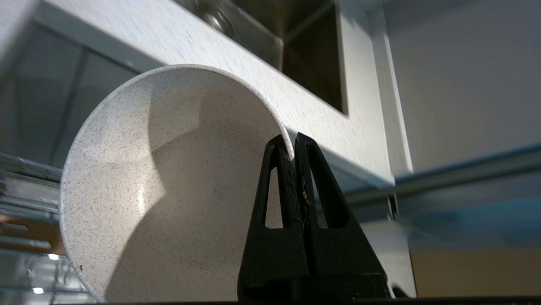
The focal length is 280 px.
Of the spot at pixel [198, 50] and the spot at pixel [107, 24], the one farther from the camera is the spot at pixel [198, 50].
The spot at pixel [161, 49] sits 33.5 cm from the camera.
Measured from the camera, the spot at pixel [162, 44] is 33.7 cm away.
The actual distance between the spot at pixel [181, 46] and the spot at pixel [107, 24] is close to 8.5 cm.
